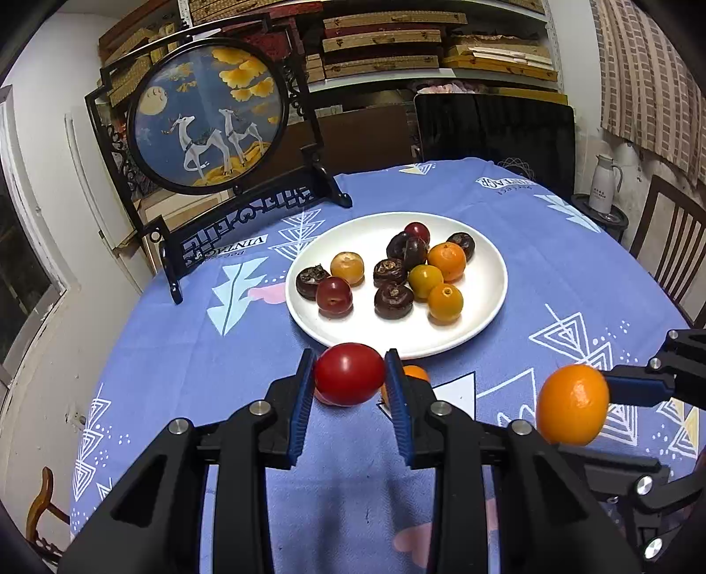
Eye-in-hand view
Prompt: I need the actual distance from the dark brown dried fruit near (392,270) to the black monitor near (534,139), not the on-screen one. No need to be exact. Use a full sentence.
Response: The distance separating the dark brown dried fruit near (392,270) and the black monitor near (534,139) is roughly 133 centimetres.

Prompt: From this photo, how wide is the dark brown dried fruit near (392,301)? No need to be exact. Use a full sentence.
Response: Edge to edge, the dark brown dried fruit near (392,301) spans 4 centimetres.

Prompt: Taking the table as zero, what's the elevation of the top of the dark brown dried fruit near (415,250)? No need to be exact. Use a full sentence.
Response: Measured up from the table, the highest point of the dark brown dried fruit near (415,250) is at 5 centimetres.

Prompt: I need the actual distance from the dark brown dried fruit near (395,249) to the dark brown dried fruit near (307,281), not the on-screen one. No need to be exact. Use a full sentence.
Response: The segment joining the dark brown dried fruit near (395,249) and the dark brown dried fruit near (307,281) has a length of 11 centimetres.

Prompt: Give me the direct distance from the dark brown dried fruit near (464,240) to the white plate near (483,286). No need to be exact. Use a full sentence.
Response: In the real scene, the dark brown dried fruit near (464,240) and the white plate near (483,286) are separated by 7 centimetres, point to point.

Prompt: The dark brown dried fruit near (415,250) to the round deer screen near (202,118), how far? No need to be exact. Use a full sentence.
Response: A string stretched from the dark brown dried fruit near (415,250) to the round deer screen near (202,118) would measure 42 centimetres.

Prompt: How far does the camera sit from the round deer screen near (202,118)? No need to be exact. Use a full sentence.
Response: Along the camera's viewing axis, the round deer screen near (202,118) is 35 centimetres out.

